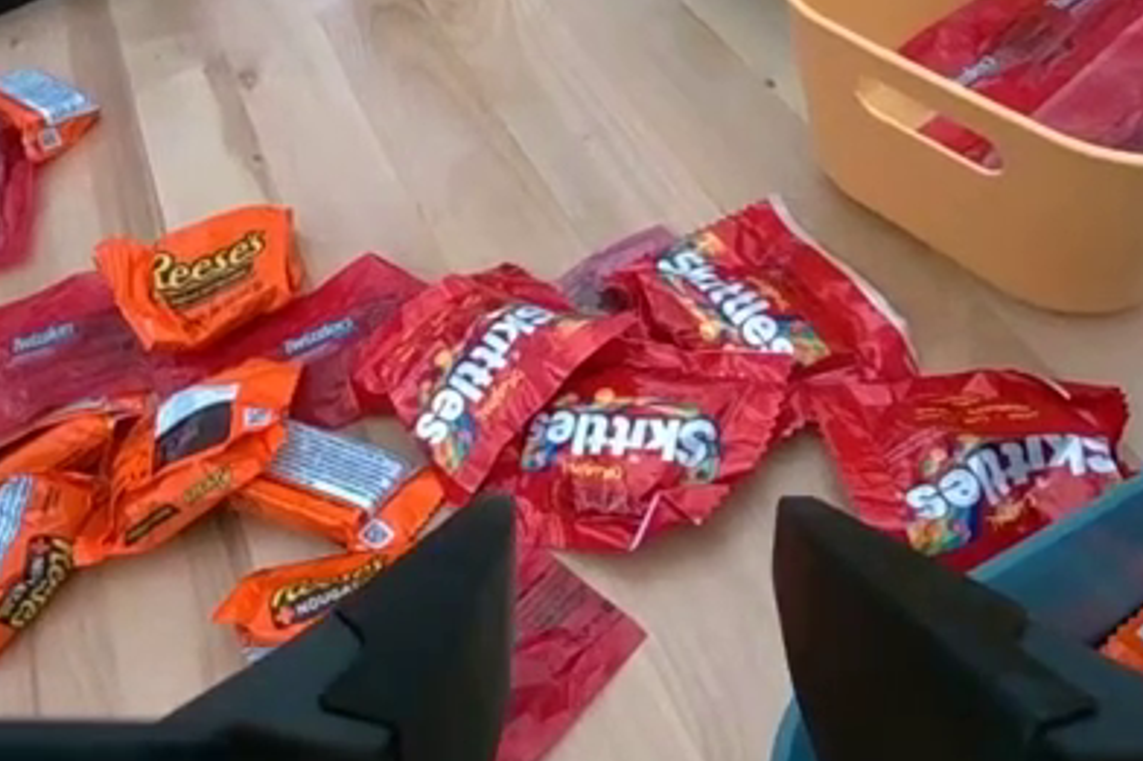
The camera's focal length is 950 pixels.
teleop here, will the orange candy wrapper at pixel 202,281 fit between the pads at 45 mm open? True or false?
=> false
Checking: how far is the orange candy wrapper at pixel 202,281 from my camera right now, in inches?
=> Its depth is about 13.3 in.
